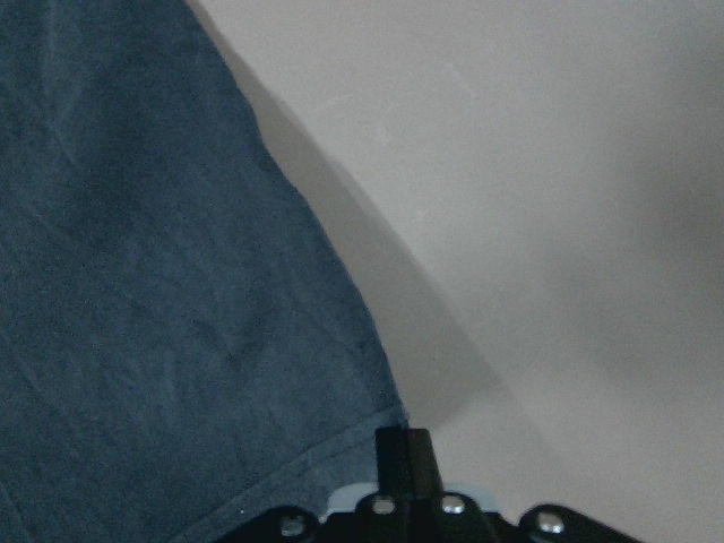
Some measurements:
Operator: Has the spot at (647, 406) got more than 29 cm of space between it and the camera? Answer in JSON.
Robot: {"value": false}
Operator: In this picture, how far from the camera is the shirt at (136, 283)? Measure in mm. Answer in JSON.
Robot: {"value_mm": 193}
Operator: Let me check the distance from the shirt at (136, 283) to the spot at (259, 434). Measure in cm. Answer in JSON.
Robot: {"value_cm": 7.1}
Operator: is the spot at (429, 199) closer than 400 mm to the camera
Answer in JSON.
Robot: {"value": true}
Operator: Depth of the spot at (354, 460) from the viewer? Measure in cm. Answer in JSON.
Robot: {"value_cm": 17.6}
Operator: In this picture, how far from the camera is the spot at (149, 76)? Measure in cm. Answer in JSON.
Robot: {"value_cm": 19.2}
